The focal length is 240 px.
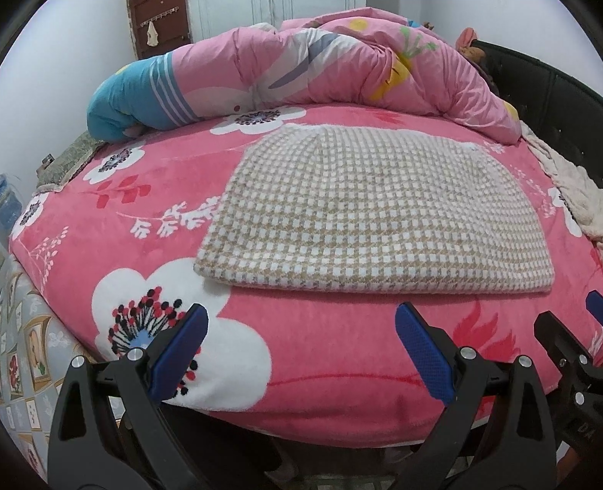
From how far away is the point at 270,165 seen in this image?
0.935 ft

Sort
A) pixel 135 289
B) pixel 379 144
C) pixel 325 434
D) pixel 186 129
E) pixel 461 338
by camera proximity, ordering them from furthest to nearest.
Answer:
pixel 186 129 → pixel 379 144 → pixel 135 289 → pixel 461 338 → pixel 325 434

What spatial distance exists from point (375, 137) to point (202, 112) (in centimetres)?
50.1

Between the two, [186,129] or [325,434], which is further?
[186,129]

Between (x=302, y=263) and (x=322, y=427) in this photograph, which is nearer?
(x=322, y=427)

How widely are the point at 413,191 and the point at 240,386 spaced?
262mm

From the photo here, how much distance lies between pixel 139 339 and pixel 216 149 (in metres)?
0.385

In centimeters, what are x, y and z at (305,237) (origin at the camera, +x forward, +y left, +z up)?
(23.7, -0.4, 0.8)

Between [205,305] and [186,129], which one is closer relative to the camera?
[205,305]

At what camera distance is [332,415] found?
0.497 feet

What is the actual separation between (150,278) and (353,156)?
29.3 cm

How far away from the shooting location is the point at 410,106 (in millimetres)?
545

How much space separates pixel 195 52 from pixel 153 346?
65.9cm

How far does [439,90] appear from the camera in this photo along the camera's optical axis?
497 millimetres

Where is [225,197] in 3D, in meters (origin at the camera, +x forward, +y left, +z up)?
(0.246, 0.084, 0.052)

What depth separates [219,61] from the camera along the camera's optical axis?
0.430m

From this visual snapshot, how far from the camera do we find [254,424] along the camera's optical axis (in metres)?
0.158

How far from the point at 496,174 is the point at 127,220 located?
619 mm

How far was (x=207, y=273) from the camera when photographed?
0.682 ft

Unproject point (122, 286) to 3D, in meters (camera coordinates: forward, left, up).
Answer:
(0.219, 0.215, -0.051)

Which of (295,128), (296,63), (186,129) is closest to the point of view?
(295,128)

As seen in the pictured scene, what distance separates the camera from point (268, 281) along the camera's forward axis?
21.1 cm

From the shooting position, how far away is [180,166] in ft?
1.294
